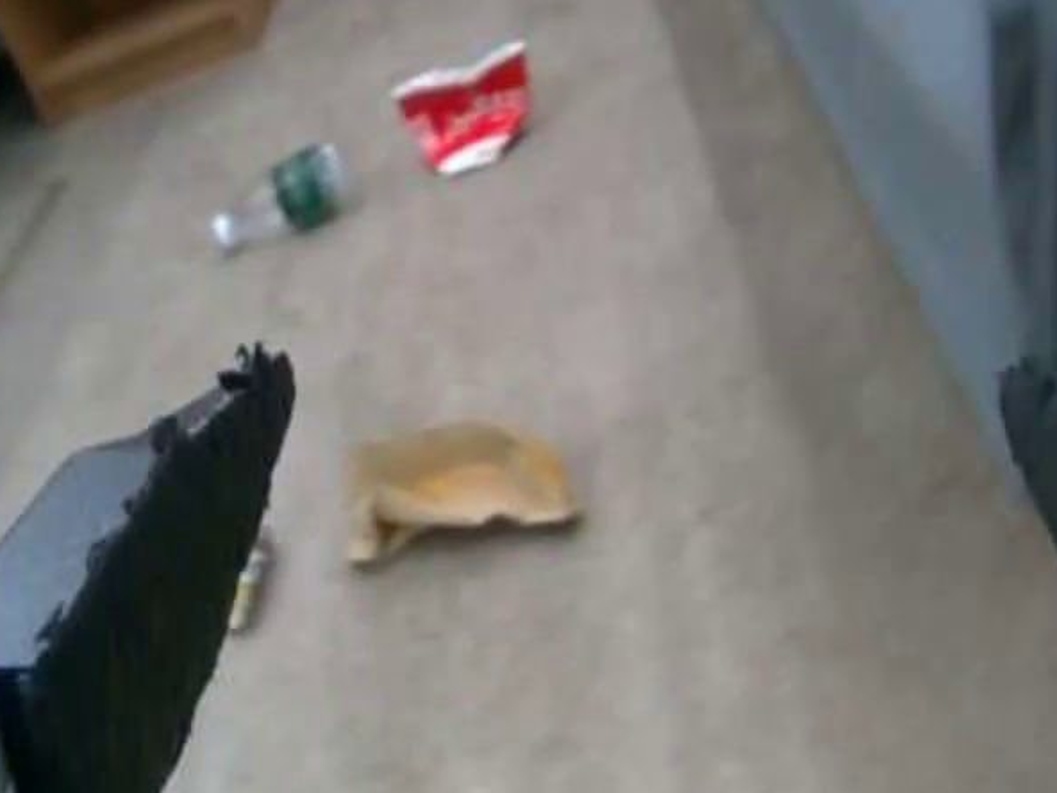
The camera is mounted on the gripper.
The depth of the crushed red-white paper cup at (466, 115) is 1.044 m.
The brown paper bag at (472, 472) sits 0.660 m from the camera.
